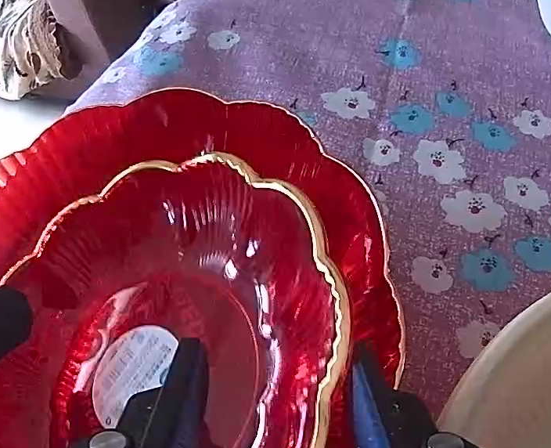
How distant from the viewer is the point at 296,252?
143 mm

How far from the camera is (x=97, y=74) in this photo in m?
1.349

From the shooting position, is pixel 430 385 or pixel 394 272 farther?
pixel 394 272

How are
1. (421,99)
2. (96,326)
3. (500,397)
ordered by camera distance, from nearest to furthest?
(500,397), (96,326), (421,99)

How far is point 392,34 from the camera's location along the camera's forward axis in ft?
0.861

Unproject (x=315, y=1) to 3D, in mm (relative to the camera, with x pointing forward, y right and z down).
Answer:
(295, 27, -148)

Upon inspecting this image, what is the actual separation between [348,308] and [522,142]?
144 mm

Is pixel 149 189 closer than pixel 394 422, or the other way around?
pixel 394 422

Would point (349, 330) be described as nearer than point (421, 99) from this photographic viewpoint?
Yes

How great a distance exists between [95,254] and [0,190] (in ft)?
0.201

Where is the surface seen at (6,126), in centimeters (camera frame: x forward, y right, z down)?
(165.9, -105.9, -38.6)

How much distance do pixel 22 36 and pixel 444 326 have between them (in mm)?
1564

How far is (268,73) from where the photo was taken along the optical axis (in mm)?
259

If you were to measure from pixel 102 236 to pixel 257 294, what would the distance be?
2.87 inches

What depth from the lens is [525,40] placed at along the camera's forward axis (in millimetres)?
243

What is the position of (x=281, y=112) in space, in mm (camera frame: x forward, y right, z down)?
(174, 2, -41)

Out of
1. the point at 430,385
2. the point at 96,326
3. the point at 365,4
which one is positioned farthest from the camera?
the point at 365,4

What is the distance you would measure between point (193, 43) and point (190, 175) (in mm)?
143

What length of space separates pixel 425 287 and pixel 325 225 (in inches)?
2.15

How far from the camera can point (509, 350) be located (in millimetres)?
111

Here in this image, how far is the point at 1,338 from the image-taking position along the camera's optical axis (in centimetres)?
11.8

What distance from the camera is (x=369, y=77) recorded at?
246 millimetres

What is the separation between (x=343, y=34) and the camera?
0.269 meters
